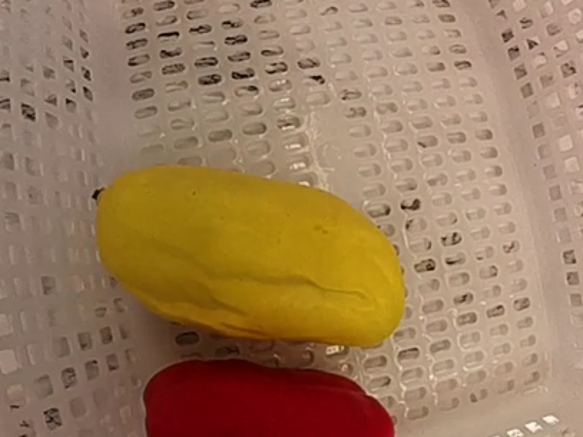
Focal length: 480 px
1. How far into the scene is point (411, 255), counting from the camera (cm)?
From where the picture was taken, point (411, 255) is about 21.6 cm away.
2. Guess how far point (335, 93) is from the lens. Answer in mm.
The camera sees point (335, 93) at a depth of 224 mm.
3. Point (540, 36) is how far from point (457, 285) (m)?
The estimated distance from point (540, 36) to point (457, 285) is 0.127 m.
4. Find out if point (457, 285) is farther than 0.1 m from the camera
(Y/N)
Y
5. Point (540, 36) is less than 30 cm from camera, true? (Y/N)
Y
